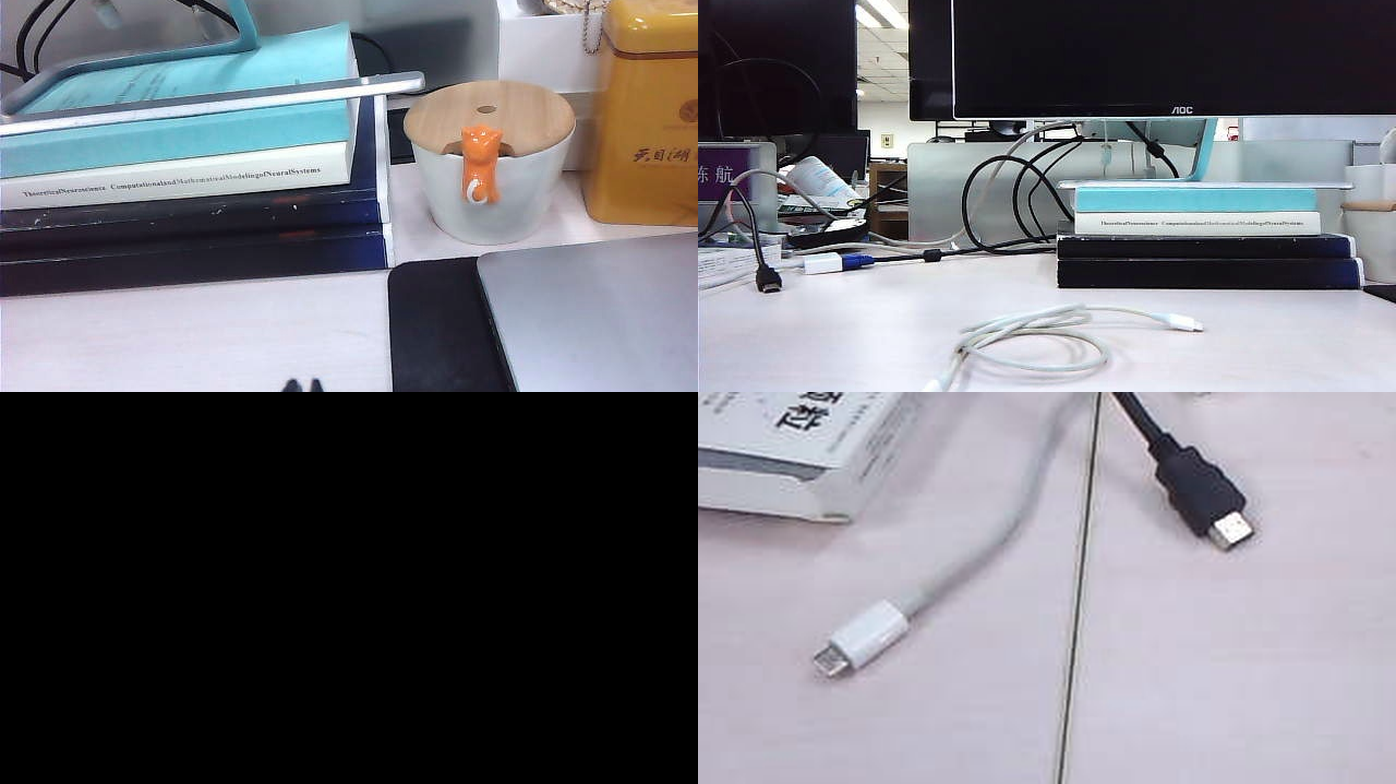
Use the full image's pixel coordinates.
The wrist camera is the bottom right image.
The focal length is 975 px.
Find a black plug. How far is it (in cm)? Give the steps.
Position in the image: (1209, 500)
Edge pixels: (1159, 443), (1241, 541)
Apparent size = sqrt((1241 - 1159)^2 + (541 - 443)^2) = 128 px
Actual size: about 4.5 cm
Depth = focal length * actual size / apparent size = 975 * 4.5 / 128 = 34.3 cm
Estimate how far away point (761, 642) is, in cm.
28.5
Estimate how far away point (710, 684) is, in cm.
27.3
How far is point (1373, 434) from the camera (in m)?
0.38
